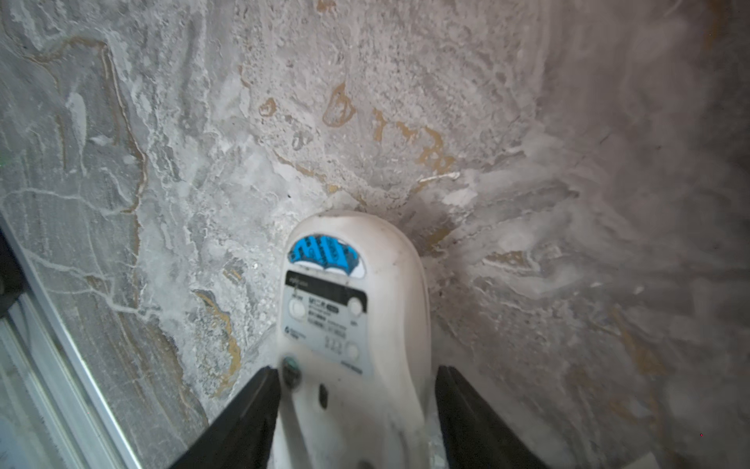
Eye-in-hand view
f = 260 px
gripper move toward the white plastic computer mouse at 356,317: left 0.001 m, then up 0.035 m, then back 0.007 m
